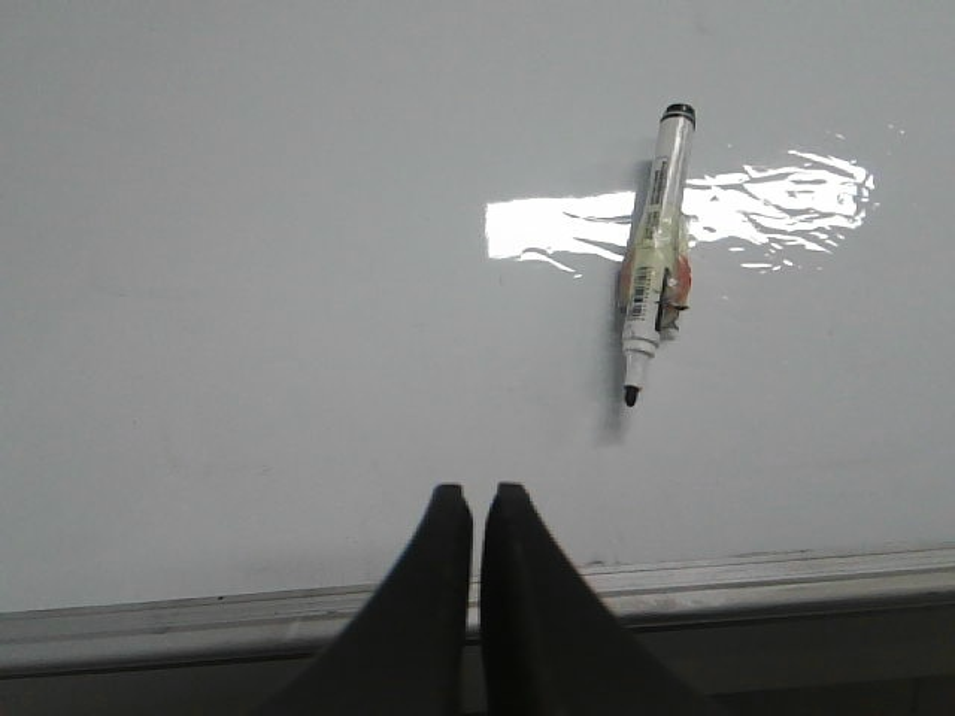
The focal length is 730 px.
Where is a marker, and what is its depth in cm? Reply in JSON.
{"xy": [654, 272], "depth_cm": 29.7}
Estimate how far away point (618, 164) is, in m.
0.344
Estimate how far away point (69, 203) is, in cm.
33.5
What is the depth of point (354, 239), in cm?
33.0
